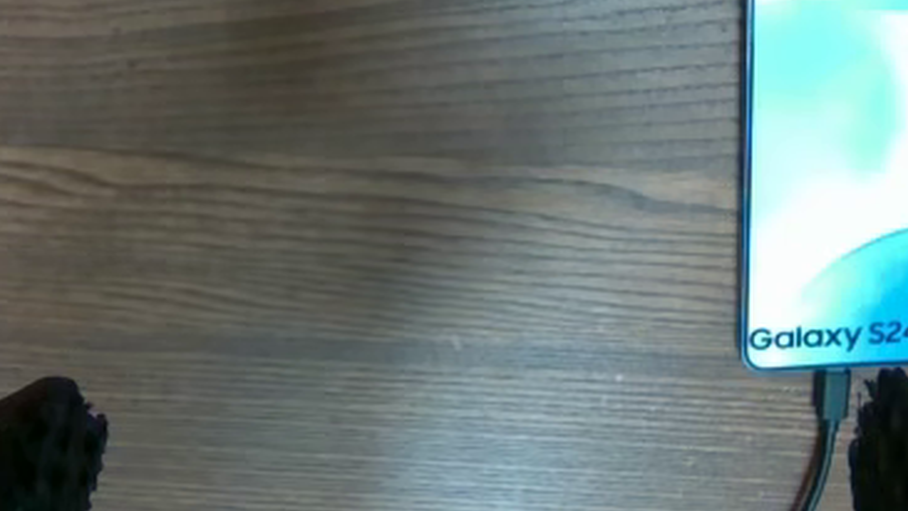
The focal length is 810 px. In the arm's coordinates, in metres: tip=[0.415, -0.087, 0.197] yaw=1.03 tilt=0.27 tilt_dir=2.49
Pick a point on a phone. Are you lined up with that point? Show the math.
Phone: pixel (857, 6)
Spot straight below the gripper: (467, 127)
Offset right in the image ~ 0.134 m
Offset up in the image ~ 0.045 m
Image right, in the arm's axes = (cos(yaw), sin(yaw)) = (cos(1.03), sin(1.03)) = (0.515, 0.857)
Image up, in the arm's axes = (-sin(yaw), cos(yaw)) = (-0.857, 0.515)
Move = offset right * image right + offset up * image up = 0.134 * (0.515, 0.857) + 0.045 * (-0.857, 0.515) = (0.030, 0.138) m
New position = tip + move = (0.415, -0.087) + (0.030, 0.138) = (0.445, 0.051) m
Length of the move = sqrt(0.030**2 + 0.138**2) = 0.141 m
Lined up (within 0.02 m)? 0.141 >= 0.02, so no
